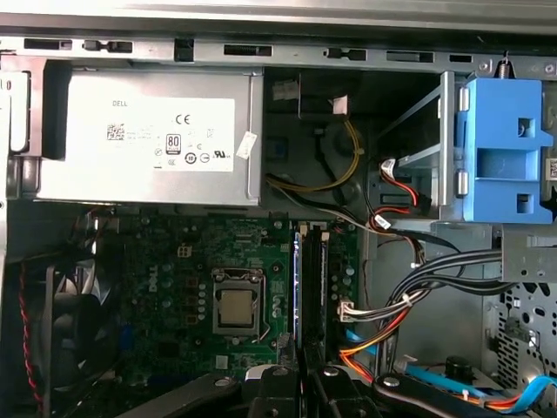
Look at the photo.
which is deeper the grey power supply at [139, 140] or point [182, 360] That would be point [182, 360].
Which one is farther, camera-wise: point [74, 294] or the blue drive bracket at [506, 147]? Looks like point [74, 294].
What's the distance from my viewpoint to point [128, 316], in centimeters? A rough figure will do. Depth: 34 centimeters.
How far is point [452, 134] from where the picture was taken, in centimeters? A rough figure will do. Looks like 19 centimeters.
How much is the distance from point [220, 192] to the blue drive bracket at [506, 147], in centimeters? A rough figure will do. Best guess: 16 centimeters.
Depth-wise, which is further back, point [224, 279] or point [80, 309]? Point [224, 279], I'd say.
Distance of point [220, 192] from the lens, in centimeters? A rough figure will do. Close to 20 centimeters.
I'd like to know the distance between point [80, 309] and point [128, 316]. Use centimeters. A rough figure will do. It comes to 11 centimeters.
